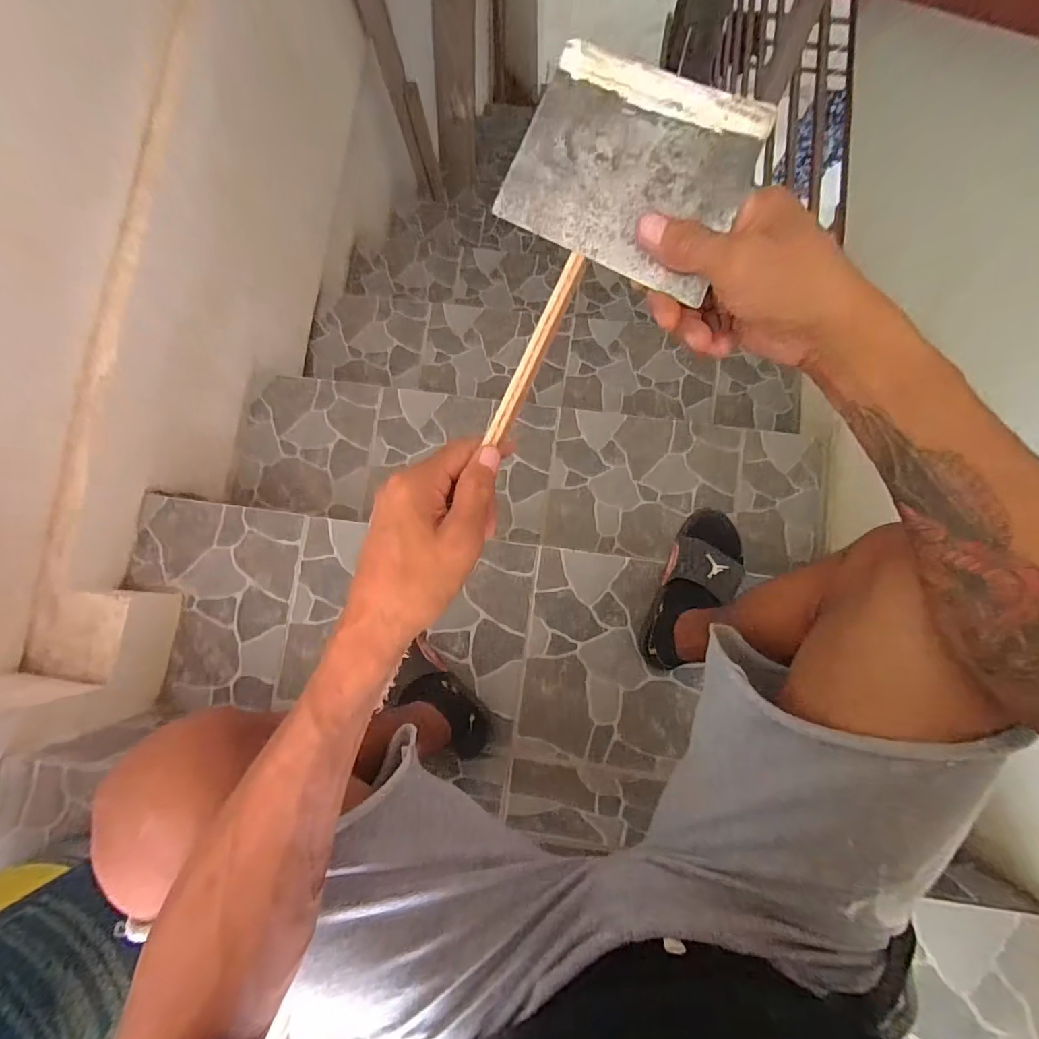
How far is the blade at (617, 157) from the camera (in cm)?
26.6
